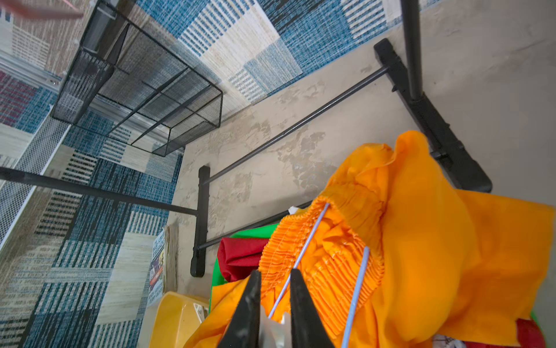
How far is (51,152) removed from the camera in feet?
1.796

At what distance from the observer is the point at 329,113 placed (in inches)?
17.13

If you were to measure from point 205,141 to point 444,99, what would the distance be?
0.700 meters

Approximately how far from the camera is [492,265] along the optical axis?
143mm

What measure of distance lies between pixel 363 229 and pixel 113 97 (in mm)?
815

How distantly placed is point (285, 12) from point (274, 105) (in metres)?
0.203

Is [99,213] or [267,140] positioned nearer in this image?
[267,140]

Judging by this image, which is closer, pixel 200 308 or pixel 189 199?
pixel 200 308

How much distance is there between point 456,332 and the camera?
0.150 meters

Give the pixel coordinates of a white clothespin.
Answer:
(272, 328)

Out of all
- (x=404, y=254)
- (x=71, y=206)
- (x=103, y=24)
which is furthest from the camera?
(x=71, y=206)

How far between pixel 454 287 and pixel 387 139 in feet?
0.841

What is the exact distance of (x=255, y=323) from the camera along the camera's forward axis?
6.6 centimetres

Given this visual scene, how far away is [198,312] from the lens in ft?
1.542

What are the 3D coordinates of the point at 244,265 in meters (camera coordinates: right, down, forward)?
(-0.049, 0.141, 0.317)

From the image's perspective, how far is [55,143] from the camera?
55.7 centimetres

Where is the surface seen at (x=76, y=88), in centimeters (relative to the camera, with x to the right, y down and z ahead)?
(-44.0, -17.4, 43.1)

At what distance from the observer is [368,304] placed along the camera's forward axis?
162 mm
